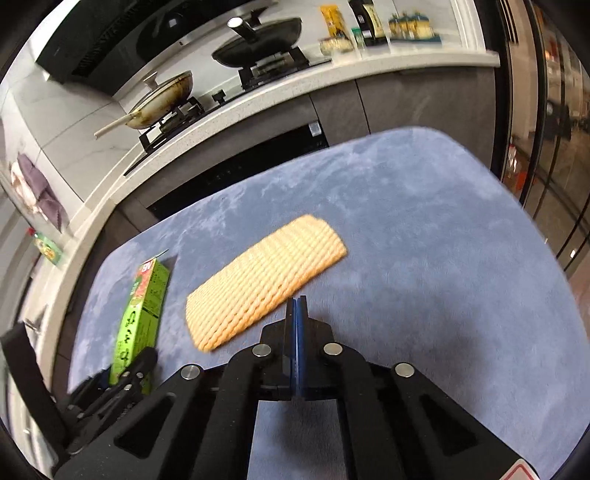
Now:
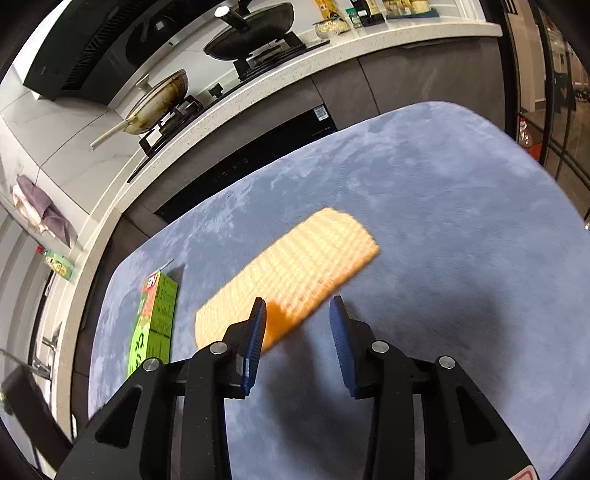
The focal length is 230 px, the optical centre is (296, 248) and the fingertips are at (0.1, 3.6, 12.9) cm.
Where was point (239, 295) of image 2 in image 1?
[228, 281]
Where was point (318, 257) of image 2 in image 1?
[295, 254]
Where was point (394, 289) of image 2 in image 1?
[356, 285]
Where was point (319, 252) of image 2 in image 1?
[297, 250]
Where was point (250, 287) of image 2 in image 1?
[238, 274]
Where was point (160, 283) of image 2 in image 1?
[155, 268]
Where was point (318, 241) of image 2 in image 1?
[296, 241]
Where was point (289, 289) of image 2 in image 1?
[270, 278]
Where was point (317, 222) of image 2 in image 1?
[298, 226]
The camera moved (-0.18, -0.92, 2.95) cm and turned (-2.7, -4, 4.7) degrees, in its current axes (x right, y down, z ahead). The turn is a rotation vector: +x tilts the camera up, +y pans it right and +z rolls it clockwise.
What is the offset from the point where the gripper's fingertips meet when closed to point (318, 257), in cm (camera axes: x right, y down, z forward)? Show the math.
In image 1: (295, 254)
Lens distortion: small
Corrected for the turn = (295, 254) rotated by (2.7, 4, -4.7) degrees = (311, 243)
Parallax in y = 243 − 257 = -14 px
Pixels from centre = 243 − 248 = -5 px
Depth = (focal length × move down − pixels from centre × move ahead) / parallax = (230 × (-0.92) − (-5) × 2.95) / (-14) = (-211.6 − (-14.75)) / (-14) = -196.85 / (-14) = 14.1 cm
Right of the camera = (x − centre x) × depth / focal length = (318 − 296) × 14.1 / 230 = 1.3 cm
Down from the camera = (y − centre y) × depth / focal length = (257 − 248) × 14.1 / 230 = 0.6 cm
From the fingertips = (right, down, depth) − fingertips = (1.3, 0.6, 14.1) − (0.1, 3.6, 12.9) = (1.2, -3.0, 1.2) cm
If I closed now, would that point be between the fingertips? no
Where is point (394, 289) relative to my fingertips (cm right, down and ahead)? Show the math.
In image 1: (356, 285)
Lens distortion: too large to triangulate
Estimated depth ≈ 12.1 cm
Right of the camera ≈ 5.6 cm
Down from the camera ≈ 2.3 cm
From the fingertips = (right, down, depth) − fingertips = (5.6, 2.3, 12.1) − (0.1, 3.6, 12.9) = (5.5, -1.3, -0.8) cm
If I closed now, would that point be between the fingertips? no
